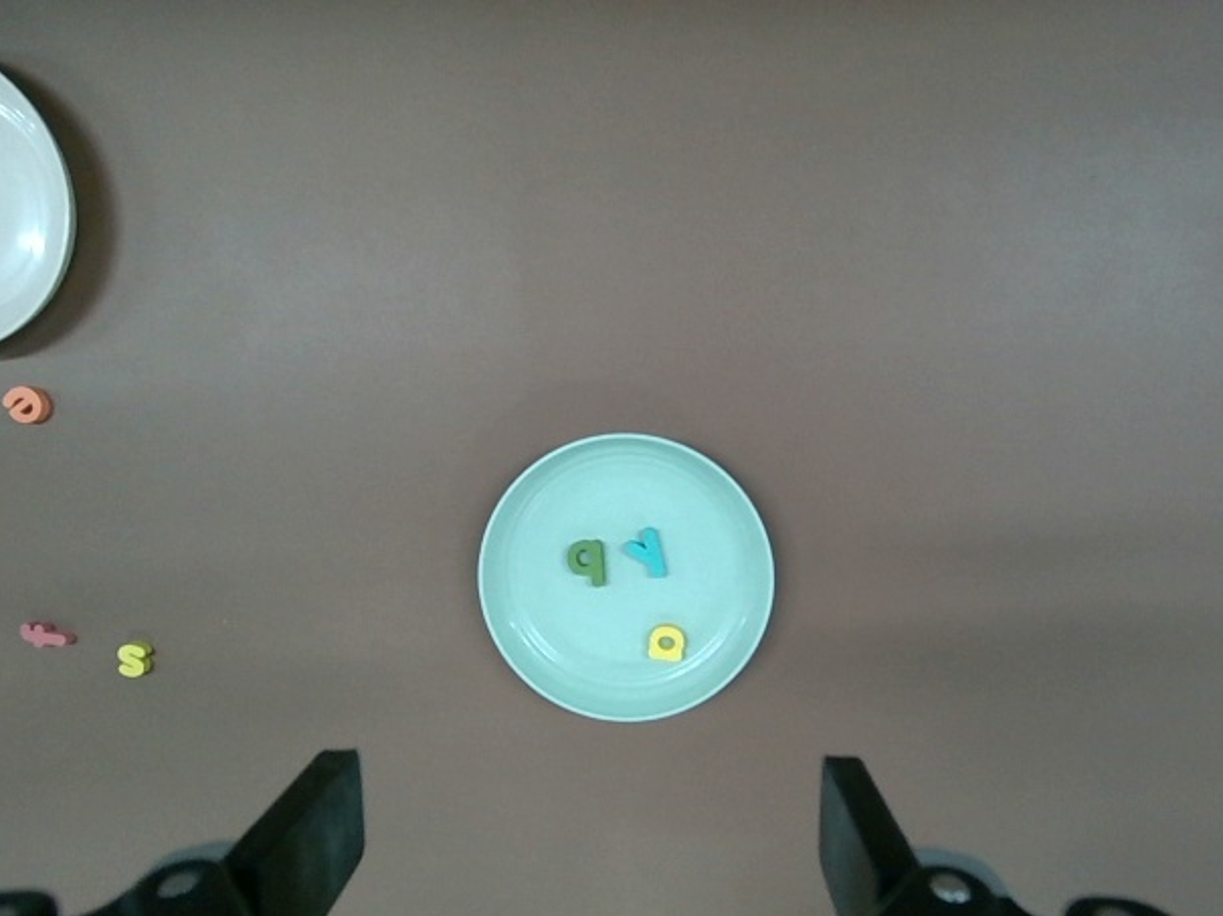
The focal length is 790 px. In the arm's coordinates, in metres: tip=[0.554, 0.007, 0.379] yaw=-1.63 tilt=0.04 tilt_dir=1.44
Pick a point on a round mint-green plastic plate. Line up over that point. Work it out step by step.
Round mint-green plastic plate: pixel (696, 575)
Going straight down, the gripper lands at: (653, 513)
Offset right in the image ≈ 0.029 m
Offset up in the image ≈ -0.043 m
Image right, in the arm's axes = (cos(yaw), sin(yaw)) = (cos(-1.63), sin(-1.63)) = (-0.059, -0.998)
Image up, in the arm's axes = (-sin(yaw), cos(yaw)) = (0.998, -0.059)
Move = offset right * image right + offset up * image up = 0.029 * (-0.059, -0.998) + (-0.043) * (0.998, -0.059) = (-0.045, -0.026) m
Target = tip + move = (0.554, 0.007) + (-0.045, -0.026) = (0.509, -0.019) m
Length of the move = sqrt((-0.045)^2 + (-0.026)^2) = 0.052 m
Lined up before the move (within 0.02 m)? 0.052 >= 0.02, so no
